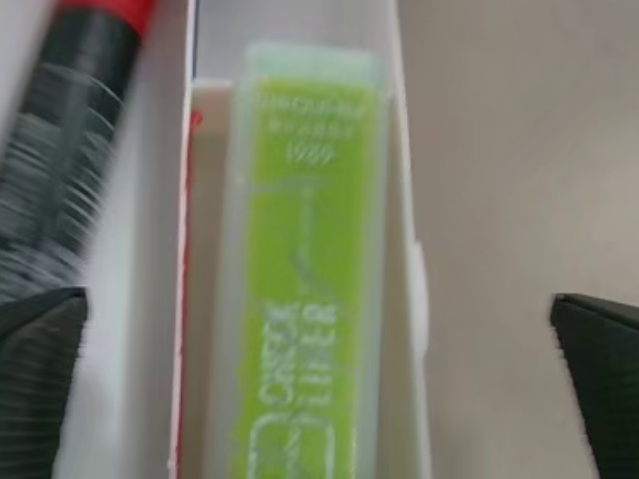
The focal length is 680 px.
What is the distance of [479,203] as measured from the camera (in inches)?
5.15

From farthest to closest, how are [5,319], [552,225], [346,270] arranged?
[552,225], [346,270], [5,319]

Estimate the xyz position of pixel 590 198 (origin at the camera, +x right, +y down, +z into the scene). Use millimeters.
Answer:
(53, -8, 135)

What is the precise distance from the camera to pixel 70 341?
90 mm

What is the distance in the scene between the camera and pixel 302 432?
0.096 metres

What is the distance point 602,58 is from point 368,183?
72 millimetres

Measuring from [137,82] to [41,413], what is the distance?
7.4cm

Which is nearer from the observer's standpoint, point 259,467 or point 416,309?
point 259,467

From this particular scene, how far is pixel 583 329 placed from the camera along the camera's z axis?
95 millimetres

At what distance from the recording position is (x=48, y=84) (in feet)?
0.383

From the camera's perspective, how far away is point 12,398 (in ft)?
0.227

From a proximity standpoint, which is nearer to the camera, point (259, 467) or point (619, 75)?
point (259, 467)

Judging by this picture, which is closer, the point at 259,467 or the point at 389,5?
the point at 259,467

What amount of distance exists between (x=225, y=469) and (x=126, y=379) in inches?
1.08

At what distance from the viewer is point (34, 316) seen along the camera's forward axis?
3.12 inches

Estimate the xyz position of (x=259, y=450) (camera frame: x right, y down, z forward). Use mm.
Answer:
(-9, 30, 95)

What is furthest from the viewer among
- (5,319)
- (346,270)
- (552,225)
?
(552,225)

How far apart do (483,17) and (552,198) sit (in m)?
0.043

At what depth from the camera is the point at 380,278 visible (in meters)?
0.106

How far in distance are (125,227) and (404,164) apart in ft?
0.176

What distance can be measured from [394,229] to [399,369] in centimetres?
2.6

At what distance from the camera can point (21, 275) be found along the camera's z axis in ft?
0.341

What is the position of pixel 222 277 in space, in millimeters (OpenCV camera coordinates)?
(-15, 6, 106)
